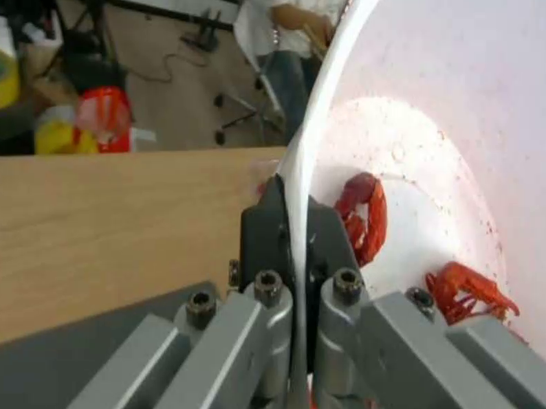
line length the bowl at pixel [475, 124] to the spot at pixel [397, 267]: 3.6in.
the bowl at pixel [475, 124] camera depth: 9.2in.
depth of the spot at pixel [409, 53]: 8.0in.
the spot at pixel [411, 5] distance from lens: 7.1in.
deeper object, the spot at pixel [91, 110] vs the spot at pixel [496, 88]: The spot at pixel [91, 110].
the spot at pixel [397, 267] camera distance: 8.9in.
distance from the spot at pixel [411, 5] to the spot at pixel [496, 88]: 3.3in.
